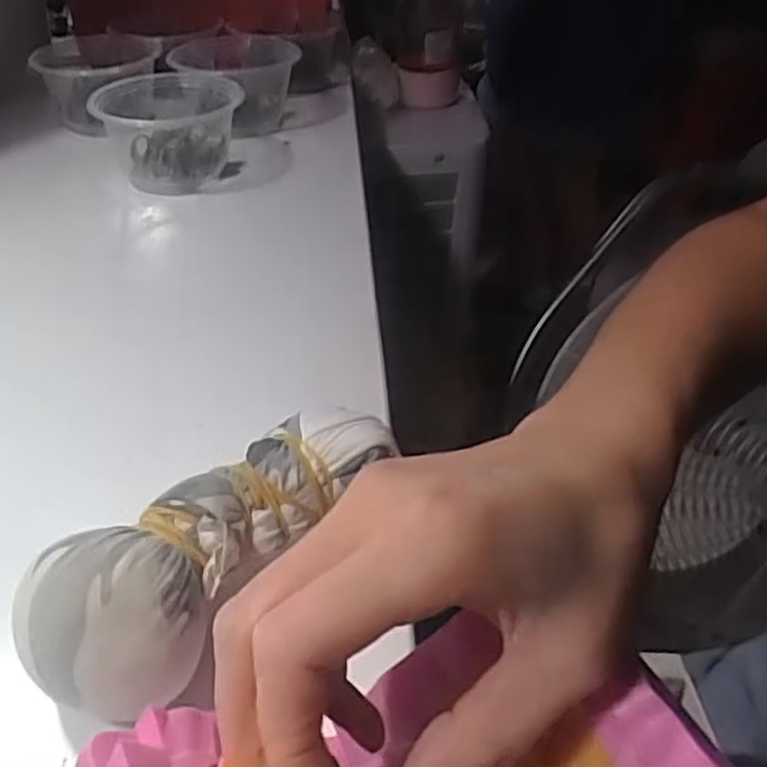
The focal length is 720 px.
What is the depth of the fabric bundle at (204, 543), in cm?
24.9
